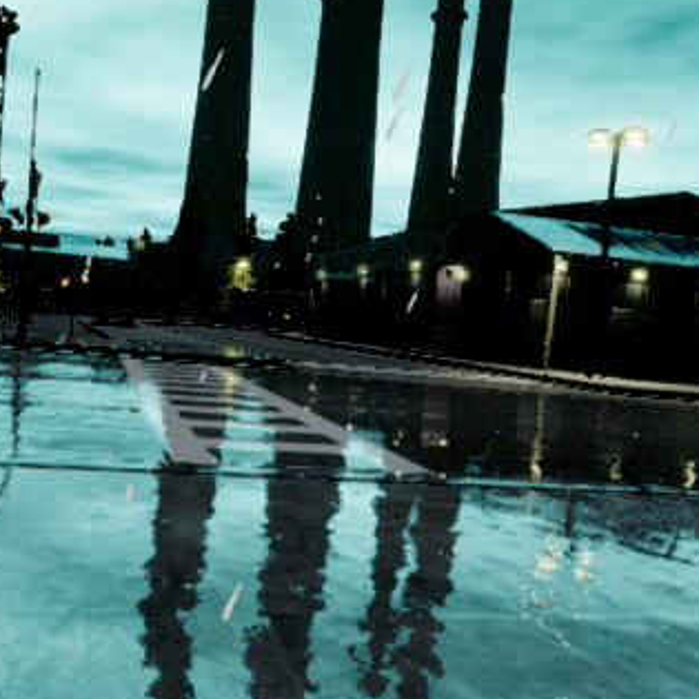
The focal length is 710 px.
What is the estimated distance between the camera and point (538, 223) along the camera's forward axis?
39.1m

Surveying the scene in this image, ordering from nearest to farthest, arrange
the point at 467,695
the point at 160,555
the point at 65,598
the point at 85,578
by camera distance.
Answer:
the point at 467,695
the point at 65,598
the point at 85,578
the point at 160,555

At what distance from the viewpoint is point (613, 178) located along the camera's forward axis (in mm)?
30841

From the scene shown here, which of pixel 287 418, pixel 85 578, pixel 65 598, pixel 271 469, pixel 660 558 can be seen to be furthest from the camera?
pixel 287 418

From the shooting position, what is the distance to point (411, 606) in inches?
130

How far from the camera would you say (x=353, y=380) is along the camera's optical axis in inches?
800

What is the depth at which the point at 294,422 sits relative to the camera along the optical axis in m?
10.6

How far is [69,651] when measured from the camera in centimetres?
238

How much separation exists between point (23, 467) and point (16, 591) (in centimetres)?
230

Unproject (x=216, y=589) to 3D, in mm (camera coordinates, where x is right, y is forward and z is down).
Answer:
(-621, 3146, 1092)

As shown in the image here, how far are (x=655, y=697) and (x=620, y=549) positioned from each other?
2086 mm

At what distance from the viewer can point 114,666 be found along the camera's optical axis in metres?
2.33

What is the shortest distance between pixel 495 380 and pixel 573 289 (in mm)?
16302

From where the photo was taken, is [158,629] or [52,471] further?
[52,471]

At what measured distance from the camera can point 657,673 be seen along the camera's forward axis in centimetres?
299

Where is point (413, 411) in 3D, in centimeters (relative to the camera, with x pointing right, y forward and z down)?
(110, 1392, 121)

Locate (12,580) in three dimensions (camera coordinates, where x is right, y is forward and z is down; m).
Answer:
(-1.48, 2.89, 1.02)

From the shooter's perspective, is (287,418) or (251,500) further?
(287,418)

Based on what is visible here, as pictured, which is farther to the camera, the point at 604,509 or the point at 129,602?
the point at 604,509

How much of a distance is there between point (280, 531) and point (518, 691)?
1.82m

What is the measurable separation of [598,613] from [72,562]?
250cm

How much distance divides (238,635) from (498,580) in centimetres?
163

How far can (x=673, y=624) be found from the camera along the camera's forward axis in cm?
356
